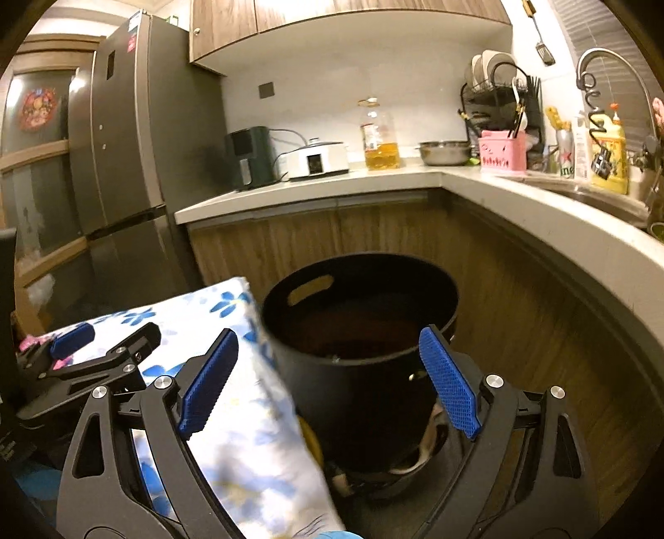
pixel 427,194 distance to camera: 72.7 centimeters
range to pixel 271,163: 113.3 centimeters
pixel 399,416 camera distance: 22.2 centimeters
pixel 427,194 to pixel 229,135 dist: 92.3 centimeters
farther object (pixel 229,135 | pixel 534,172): pixel 229,135
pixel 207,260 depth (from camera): 94.5 centimeters
